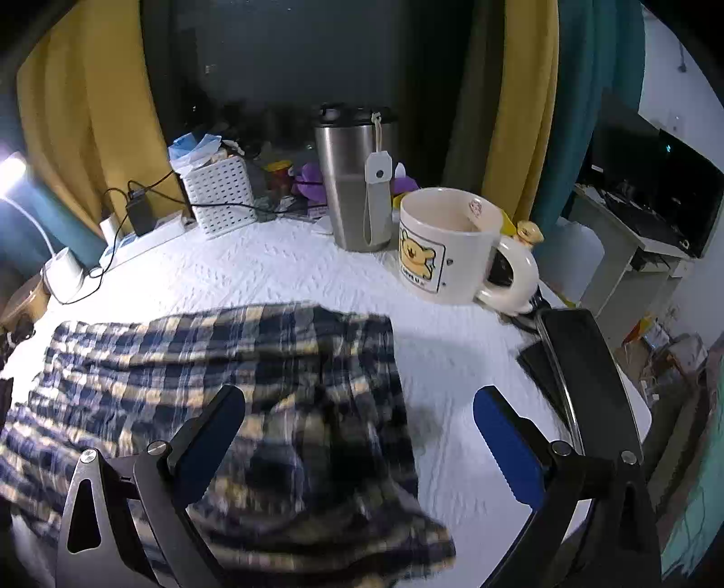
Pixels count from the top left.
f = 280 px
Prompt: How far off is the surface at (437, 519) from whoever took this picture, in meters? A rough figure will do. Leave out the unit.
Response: 0.13

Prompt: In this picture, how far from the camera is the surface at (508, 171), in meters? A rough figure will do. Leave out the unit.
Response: 0.44

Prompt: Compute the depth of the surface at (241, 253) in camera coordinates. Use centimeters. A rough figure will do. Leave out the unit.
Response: 34

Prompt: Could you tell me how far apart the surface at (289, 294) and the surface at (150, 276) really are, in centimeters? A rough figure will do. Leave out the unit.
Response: 25

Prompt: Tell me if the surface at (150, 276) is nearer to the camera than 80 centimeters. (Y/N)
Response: Y

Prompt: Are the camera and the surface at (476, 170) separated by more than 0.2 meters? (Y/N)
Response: Y

